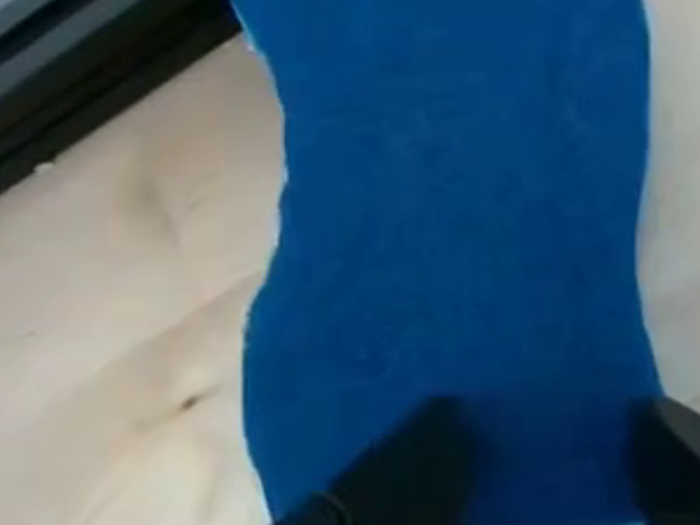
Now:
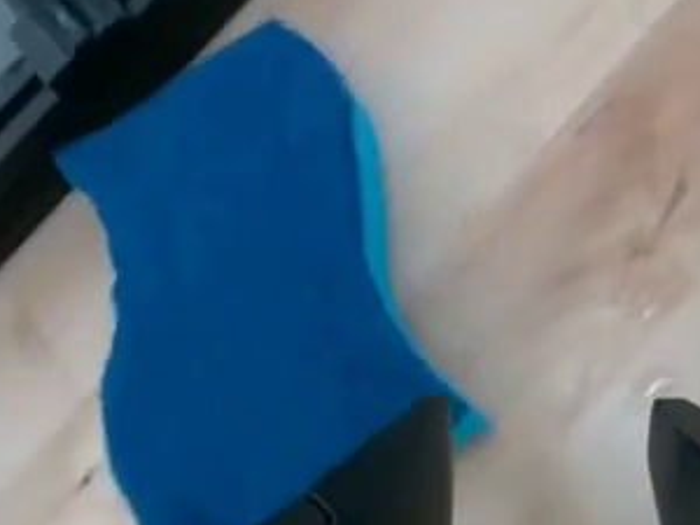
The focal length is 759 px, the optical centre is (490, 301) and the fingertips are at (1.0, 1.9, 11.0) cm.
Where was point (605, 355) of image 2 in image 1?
out of view
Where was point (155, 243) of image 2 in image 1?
[340, 141]
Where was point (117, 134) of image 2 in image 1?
out of view
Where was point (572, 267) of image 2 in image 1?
out of view
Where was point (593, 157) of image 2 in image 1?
out of view
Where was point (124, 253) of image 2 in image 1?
[300, 145]
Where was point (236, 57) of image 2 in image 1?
out of view
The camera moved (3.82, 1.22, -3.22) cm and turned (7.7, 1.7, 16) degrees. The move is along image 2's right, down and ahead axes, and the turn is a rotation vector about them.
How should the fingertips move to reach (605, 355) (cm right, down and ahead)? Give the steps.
In image 1: out of view, so can't triangulate
Depth by eye ≈ 13.7 cm
Right of the camera = (x - centre x) · depth / focal length = (605 - 490) · 13.7 / 759 = 2.1 cm
Down from the camera = (y - centre y) · depth / focal length = (355 - 301) · 13.7 / 759 = 1.0 cm
Offset = (right, down, depth) - fingertips = (2.1, 1.0, 13.7) - (1.0, 1.9, 11.0) = (1.1, -0.9, 2.7) cm
Would the fingertips close on that exact spot? no
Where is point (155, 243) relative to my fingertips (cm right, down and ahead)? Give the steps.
In image 1: (340, 141)
Lens distortion: small
With the camera's turn undone = (340, 141) rotated by (-7.7, -1.7, -16) degrees = (295, 293)
Shift in x = 295 - 155 = 140 px
Pixels from centre = 295 - 490 = -195 px
Depth = (focal length · move right - pixels from centre · move ahead) / shift = (759 · 3.82 - (-195) · (-3.22)) / 140 = (2899.38 - 627.9) / 140 = 2271.48 / 140 = 16.2 cm
Right of the camera = (x - centre x) · depth / focal length = (155 - 490) · 16.2 / 759 = -7.2 cm
Down from the camera = (y - centre y) · depth / focal length = (243 - 301) · 16.2 / 759 = -1.2 cm
Offset = (right, down, depth) - fingertips = (-7.2, -1.2, 16.2) - (1.0, 1.9, 11.0) = (-8.2, -3.1, 5.2) cm
Would the fingertips close on that exact spot? no
